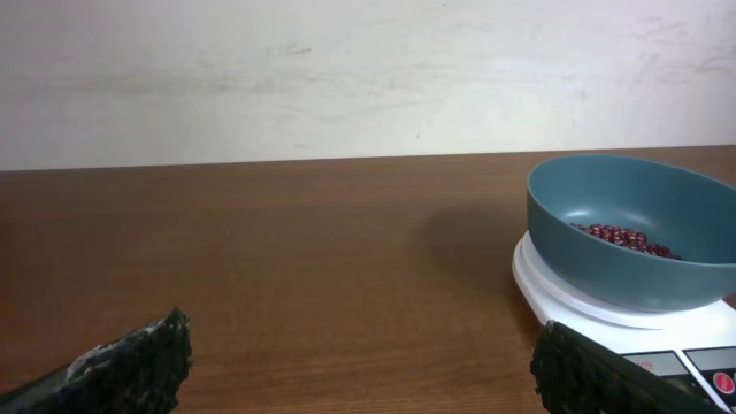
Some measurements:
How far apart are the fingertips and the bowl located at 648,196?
That's about 37.2 cm.

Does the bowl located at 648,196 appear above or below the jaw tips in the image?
In the image, the bowl located at 648,196 is above the jaw tips.

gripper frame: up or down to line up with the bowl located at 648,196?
To aim directly at the bowl located at 648,196, the end effector must shift, in its own frame, down.

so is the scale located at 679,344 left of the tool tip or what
No

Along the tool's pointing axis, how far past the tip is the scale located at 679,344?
12.8 cm in the pointing direction.

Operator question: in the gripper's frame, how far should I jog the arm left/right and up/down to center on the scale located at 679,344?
You'd move 22.7 cm to the right and 13.6 cm down.

